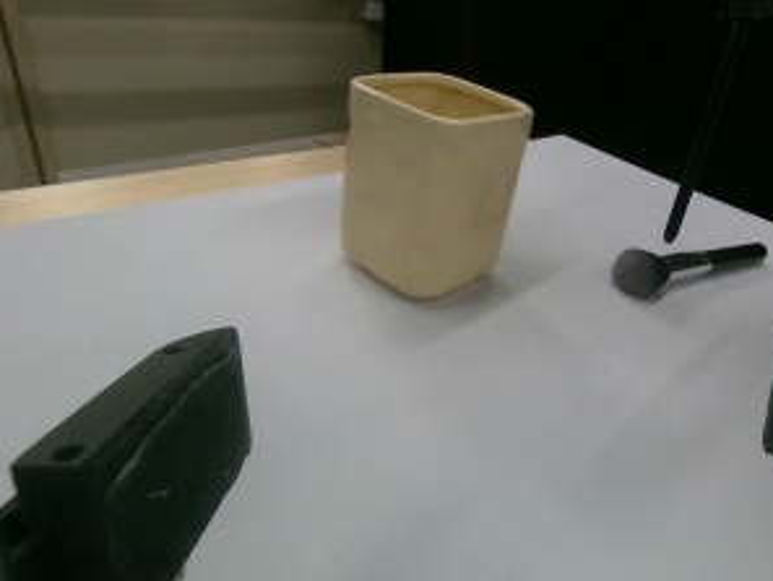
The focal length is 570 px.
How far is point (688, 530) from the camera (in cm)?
22.9
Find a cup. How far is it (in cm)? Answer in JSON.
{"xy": [438, 134], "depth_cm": 27.1}
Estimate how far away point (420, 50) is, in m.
1.327
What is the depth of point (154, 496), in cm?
6.7
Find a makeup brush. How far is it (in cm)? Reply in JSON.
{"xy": [644, 269], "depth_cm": 37.5}
